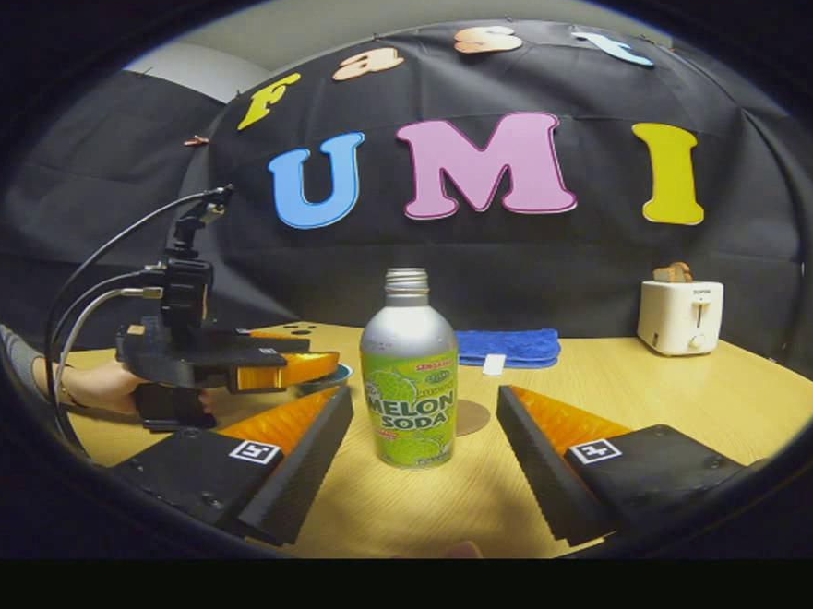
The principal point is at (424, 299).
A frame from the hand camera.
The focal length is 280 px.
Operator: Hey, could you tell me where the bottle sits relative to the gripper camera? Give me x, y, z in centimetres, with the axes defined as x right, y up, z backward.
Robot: -0.9, -2.8, -16.9
